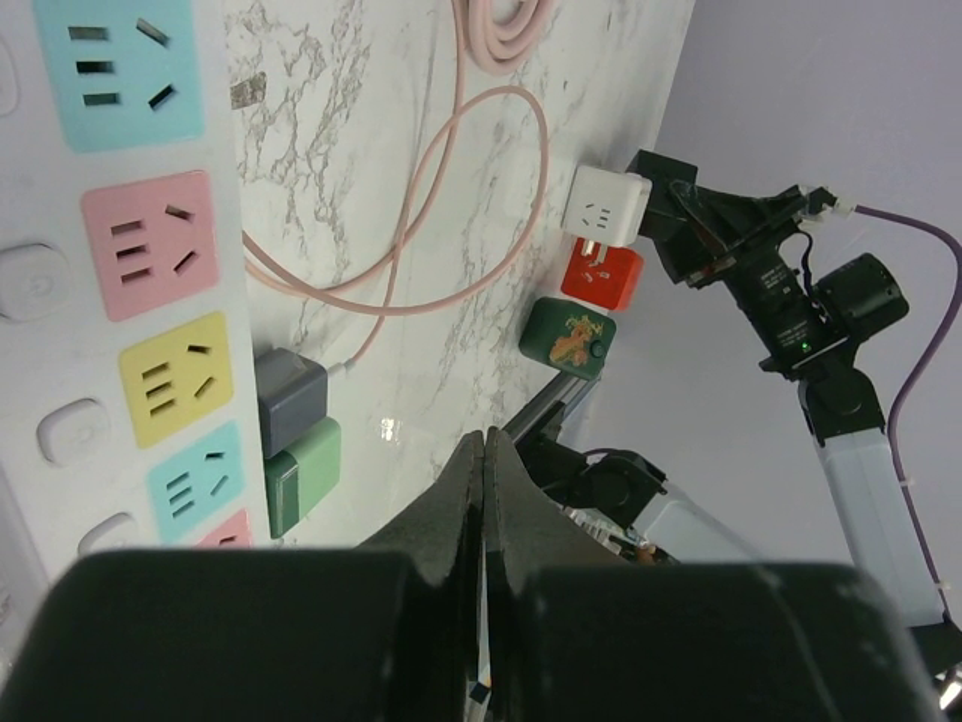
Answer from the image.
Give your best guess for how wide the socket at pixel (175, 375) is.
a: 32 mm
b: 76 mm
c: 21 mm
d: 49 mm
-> a
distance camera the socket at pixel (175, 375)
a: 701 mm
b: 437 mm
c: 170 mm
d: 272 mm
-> c
